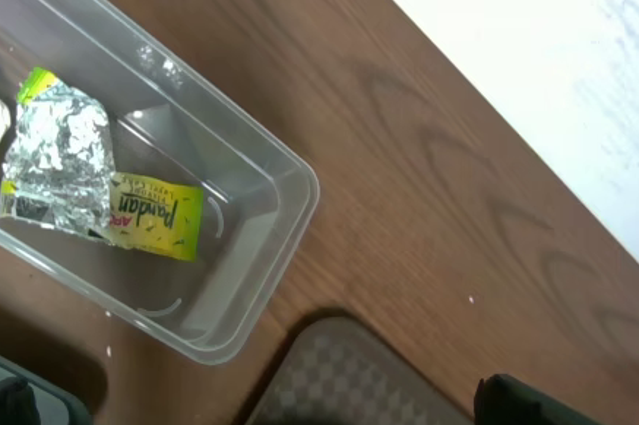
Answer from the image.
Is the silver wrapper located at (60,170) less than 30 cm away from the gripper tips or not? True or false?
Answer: True
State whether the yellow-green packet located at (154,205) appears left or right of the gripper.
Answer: left
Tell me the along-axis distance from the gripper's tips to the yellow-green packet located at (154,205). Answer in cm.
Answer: 23.6
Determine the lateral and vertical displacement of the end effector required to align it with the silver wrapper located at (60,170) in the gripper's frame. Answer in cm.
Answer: 11.9 to the left / 2.1 down
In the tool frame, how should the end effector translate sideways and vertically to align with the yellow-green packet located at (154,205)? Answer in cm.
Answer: 6.9 to the left / 5.5 down
